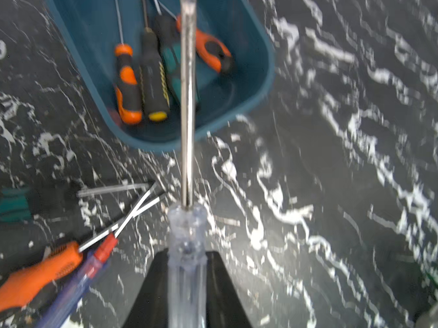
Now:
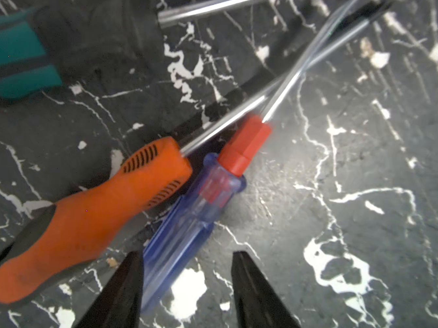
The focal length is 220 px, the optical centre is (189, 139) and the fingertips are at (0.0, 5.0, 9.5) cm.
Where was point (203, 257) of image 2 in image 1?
[84, 314]
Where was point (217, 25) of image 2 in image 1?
[104, 194]
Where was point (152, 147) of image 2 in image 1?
[65, 246]
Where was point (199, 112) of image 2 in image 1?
[92, 230]
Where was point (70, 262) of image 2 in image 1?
[8, 306]
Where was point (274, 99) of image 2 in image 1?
[121, 226]
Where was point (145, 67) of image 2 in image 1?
[70, 208]
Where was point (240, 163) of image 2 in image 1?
[103, 255]
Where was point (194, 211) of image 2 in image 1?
[79, 280]
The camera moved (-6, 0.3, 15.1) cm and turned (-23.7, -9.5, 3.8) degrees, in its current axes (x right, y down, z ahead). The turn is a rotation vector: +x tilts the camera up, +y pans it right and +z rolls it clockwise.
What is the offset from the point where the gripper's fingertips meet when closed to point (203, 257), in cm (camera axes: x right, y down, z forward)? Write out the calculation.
Match in image 1: (84, 314)
Lens distortion: small, but non-square pixels can throw off triangulation
Depth ≈ 11.5 cm
Right of the camera ≈ 0.8 cm
Down from the camera ≈ 5.8 cm
Offset = (right, down, depth) - fingertips = (0.8, 5.8, 11.5) - (0.0, 5.0, 9.5) = (0.8, 0.8, 2.0) cm
Is that point where the fingertips would close? maybe
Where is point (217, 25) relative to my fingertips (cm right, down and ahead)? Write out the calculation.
Match in image 1: (104, 194)
Lens distortion: small, but non-square pixels can throw off triangulation
Depth ≈ 9.1 cm
Right of the camera ≈ 1.2 cm
Down from the camera ≈ -4.4 cm
Offset = (right, down, depth) - fingertips = (1.2, -4.4, 9.1) - (0.0, 5.0, 9.5) = (1.2, -9.4, -0.4) cm
Is that point where the fingertips would close? no
